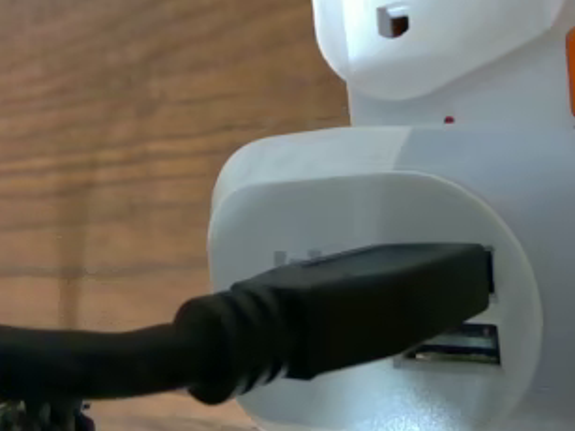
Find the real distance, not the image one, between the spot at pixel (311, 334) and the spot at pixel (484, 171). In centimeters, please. approx 3.4 cm
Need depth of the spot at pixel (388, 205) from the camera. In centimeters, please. Close to 7.7 cm.
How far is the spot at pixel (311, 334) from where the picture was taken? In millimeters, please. 52 mm from the camera.
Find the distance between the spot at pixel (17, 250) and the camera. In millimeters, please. 232 mm from the camera.
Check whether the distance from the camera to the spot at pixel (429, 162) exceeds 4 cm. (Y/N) Y.
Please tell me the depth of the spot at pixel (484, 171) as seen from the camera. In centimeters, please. I'd estimate 7.2 cm.
